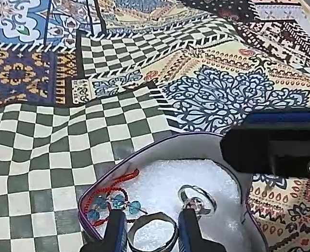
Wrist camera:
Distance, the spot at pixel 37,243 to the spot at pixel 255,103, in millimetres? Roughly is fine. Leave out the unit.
198
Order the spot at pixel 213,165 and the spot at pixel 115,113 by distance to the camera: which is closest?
spot at pixel 213,165
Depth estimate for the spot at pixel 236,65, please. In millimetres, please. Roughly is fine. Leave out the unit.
290
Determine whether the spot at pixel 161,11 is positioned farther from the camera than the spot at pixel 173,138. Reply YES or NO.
YES
